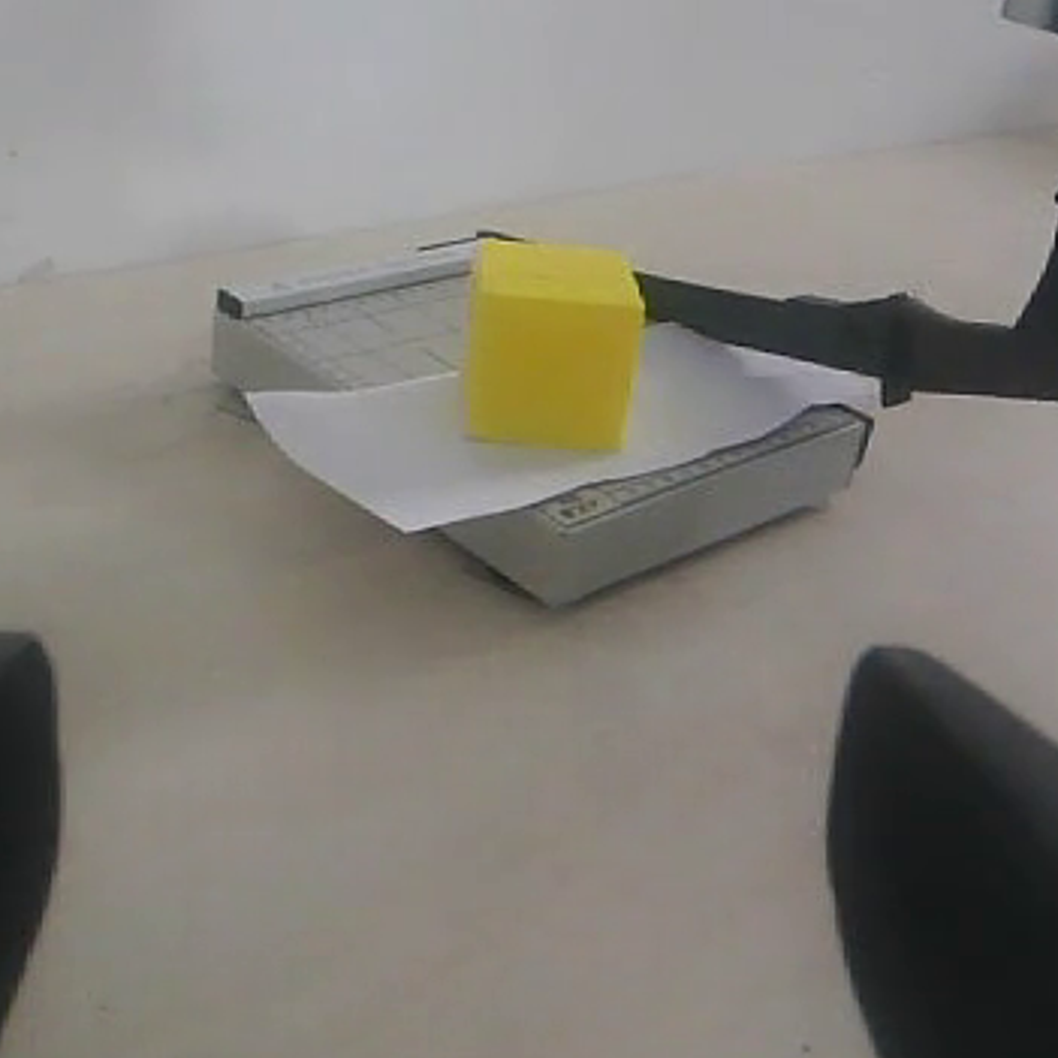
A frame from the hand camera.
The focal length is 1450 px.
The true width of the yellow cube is 64 millimeters.
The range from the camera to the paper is 536 millimeters.
